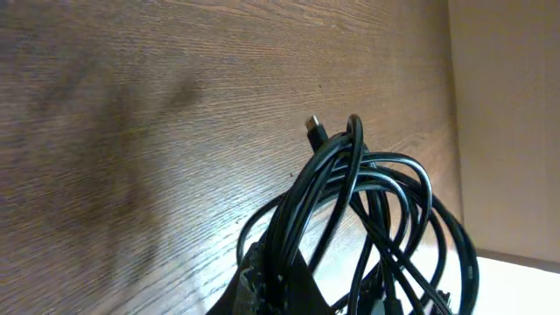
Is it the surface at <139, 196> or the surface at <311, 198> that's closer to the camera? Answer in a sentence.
I'd say the surface at <311, 198>.

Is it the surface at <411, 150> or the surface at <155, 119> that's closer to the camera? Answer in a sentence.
I'd say the surface at <155, 119>.

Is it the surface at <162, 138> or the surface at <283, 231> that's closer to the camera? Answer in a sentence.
I'd say the surface at <283, 231>.

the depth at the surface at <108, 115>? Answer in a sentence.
Its depth is about 12.2 cm.

